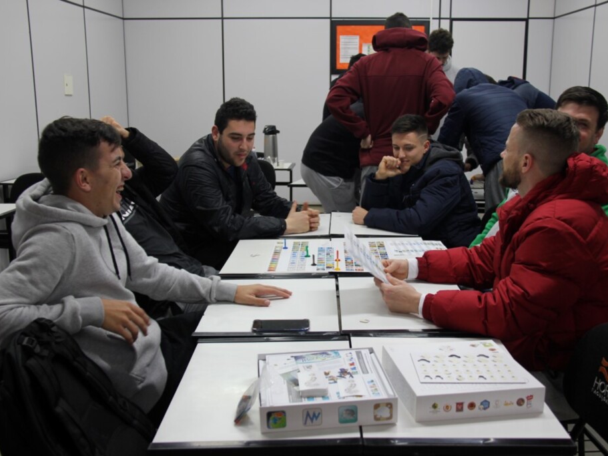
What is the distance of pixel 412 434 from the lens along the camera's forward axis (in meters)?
0.99

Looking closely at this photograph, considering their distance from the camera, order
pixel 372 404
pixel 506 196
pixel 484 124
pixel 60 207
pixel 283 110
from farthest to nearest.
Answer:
pixel 283 110, pixel 484 124, pixel 506 196, pixel 60 207, pixel 372 404

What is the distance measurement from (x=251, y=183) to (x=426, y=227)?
1025 mm

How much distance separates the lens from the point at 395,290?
5.13 feet

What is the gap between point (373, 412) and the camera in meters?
1.01

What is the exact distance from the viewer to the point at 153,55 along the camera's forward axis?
6348 millimetres

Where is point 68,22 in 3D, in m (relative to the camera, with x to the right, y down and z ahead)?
(-2.10, -1.83, 4.87)

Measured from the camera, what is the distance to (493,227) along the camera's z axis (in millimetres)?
2213

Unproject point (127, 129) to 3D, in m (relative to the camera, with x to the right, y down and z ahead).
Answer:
(-0.80, -0.44, 2.47)

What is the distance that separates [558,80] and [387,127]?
143 inches

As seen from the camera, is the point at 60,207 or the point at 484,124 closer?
the point at 60,207

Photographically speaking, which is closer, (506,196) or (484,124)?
(506,196)

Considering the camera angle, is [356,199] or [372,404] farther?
[356,199]

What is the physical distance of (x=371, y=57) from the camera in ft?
11.0

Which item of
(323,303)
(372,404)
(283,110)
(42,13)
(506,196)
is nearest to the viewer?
(372,404)

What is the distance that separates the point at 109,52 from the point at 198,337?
17.3 feet

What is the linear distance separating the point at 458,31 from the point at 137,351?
5.87 m

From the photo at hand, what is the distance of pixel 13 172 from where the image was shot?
4.07m

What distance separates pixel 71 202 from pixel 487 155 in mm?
2633

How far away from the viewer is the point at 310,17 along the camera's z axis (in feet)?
20.3

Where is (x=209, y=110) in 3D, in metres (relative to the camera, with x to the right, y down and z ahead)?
(-1.12, -1.40, 6.46)

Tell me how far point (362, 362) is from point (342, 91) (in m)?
2.48

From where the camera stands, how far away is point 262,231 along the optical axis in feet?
8.45
